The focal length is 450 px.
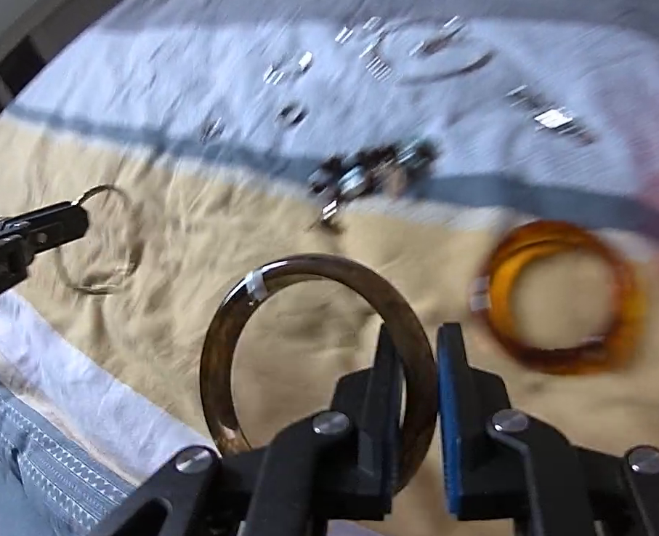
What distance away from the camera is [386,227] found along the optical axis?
0.246 m

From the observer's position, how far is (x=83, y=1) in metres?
1.109

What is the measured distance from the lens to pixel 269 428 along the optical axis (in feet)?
0.671

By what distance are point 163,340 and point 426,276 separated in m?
0.161

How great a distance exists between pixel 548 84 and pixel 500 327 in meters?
0.184

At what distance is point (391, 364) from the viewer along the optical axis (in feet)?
0.337

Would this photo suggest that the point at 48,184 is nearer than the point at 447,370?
No

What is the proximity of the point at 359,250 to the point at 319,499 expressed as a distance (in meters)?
0.183

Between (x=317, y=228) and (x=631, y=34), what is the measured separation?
0.295m

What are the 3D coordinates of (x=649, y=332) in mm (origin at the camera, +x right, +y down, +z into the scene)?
(142, 34, 163)

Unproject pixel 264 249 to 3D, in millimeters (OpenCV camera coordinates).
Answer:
(-39, -10, 267)

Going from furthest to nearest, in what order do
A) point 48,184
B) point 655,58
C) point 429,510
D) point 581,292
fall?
1. point 48,184
2. point 655,58
3. point 581,292
4. point 429,510

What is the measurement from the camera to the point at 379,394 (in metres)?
0.091

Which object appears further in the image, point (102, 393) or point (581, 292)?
point (102, 393)

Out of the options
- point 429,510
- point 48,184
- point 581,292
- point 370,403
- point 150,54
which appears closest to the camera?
point 370,403

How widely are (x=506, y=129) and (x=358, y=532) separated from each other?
239mm

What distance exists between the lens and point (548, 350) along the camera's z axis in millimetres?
177

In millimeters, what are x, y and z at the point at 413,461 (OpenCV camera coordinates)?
(20, 53, 112)

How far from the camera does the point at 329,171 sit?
0.285 meters

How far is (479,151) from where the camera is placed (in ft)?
0.823

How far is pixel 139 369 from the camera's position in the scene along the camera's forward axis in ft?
0.837

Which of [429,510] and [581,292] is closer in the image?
[429,510]

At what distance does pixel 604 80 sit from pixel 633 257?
0.490ft
